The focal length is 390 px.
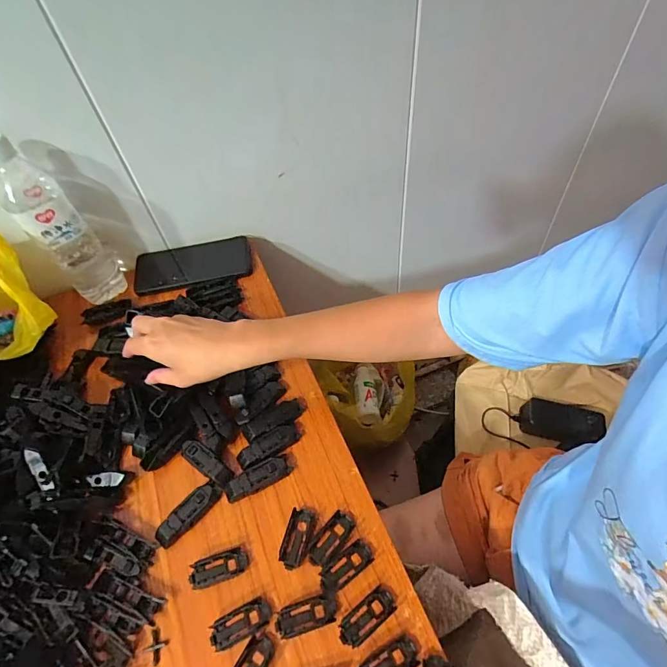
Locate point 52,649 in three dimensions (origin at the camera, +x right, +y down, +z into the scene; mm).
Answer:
(-222, 251, 295)

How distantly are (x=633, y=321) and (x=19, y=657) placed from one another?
50.0cm

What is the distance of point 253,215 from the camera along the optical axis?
685 millimetres

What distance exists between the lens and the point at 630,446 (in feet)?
0.838

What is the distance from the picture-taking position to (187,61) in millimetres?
432

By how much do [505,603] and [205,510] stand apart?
0.300 metres

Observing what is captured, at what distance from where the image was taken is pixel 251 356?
14.15 inches

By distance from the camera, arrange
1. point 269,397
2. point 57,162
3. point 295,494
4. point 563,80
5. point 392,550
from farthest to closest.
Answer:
point 563,80 > point 57,162 > point 269,397 > point 295,494 > point 392,550

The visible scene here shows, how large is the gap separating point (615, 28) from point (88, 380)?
0.884 m

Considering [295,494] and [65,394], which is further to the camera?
[65,394]

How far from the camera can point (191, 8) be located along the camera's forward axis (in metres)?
0.362

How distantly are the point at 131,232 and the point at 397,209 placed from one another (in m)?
0.431

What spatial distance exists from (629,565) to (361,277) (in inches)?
24.89

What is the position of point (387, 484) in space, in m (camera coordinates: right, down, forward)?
(0.137, 0.385, 0.970)

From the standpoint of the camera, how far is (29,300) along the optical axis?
0.423 meters

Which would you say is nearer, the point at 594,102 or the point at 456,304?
the point at 456,304

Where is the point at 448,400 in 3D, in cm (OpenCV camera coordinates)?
(33.0, 19.4, 111.2)

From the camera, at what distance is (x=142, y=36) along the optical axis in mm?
425

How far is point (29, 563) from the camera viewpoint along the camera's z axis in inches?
12.56

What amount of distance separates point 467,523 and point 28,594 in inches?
18.13

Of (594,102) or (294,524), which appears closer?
(294,524)

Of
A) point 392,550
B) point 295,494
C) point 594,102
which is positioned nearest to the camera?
point 392,550

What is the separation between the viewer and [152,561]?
34.4 cm
